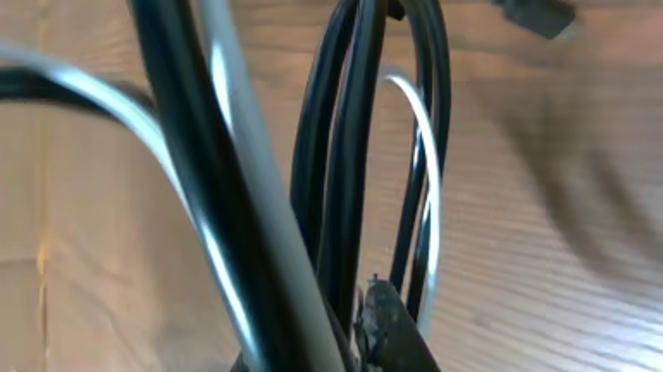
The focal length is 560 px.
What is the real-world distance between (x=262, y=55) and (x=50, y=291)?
2.294 feet

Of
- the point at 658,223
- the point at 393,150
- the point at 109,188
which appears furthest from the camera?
the point at 109,188

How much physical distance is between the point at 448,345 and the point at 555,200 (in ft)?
0.254

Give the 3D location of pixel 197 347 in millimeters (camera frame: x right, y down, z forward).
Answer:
(-101, 120, 428)

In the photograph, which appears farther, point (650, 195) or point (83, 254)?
point (83, 254)

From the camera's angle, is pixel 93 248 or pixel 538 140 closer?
pixel 538 140

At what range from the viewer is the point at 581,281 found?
0.606ft

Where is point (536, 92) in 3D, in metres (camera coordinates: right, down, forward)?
(0.071, -0.033, 0.192)

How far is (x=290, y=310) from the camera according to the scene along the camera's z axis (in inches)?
2.42

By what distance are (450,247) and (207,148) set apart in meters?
0.180

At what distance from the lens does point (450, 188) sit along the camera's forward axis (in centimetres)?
22.5

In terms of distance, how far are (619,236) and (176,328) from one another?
372 millimetres

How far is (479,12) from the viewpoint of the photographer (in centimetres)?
20.8

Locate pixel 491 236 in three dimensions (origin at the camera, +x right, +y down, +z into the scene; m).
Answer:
(0.059, 0.018, 0.211)

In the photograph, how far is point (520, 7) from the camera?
0.192 m

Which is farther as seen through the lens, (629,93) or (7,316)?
(7,316)

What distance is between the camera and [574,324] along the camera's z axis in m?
0.188

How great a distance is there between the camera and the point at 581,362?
0.187 meters

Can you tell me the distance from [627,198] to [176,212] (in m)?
0.350

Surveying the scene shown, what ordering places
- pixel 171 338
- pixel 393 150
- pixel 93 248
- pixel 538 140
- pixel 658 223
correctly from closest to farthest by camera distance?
pixel 658 223, pixel 538 140, pixel 393 150, pixel 171 338, pixel 93 248

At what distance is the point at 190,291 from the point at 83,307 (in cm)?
33.5

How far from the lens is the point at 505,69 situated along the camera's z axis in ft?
0.659

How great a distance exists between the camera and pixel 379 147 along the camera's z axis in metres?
0.256
